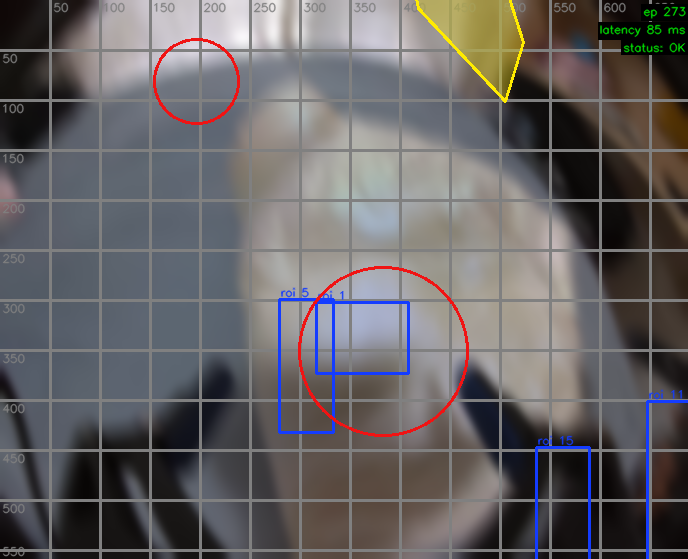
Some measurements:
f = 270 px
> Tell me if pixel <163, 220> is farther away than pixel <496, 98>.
No.
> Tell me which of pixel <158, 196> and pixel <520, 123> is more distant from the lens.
Pixel <520, 123>.
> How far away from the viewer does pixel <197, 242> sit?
23.3 centimeters.
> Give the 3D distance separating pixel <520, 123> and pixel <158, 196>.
118.8 centimeters.
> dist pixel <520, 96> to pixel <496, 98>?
15.2 centimeters.
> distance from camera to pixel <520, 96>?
65.8 centimeters.
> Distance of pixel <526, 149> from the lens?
69.8 centimeters.
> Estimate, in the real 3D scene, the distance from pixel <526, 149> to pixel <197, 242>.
106.3 centimeters.
